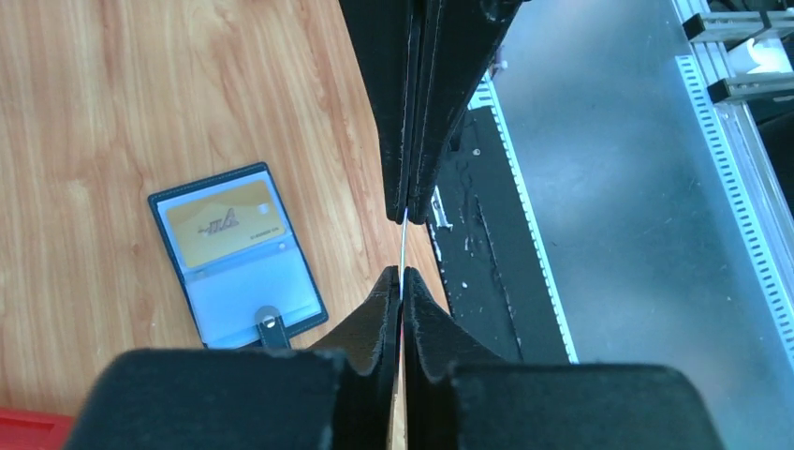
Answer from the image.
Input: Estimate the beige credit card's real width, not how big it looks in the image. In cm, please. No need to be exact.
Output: 5 cm
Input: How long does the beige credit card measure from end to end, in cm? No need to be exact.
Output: 9 cm
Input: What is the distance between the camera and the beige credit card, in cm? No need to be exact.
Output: 35 cm
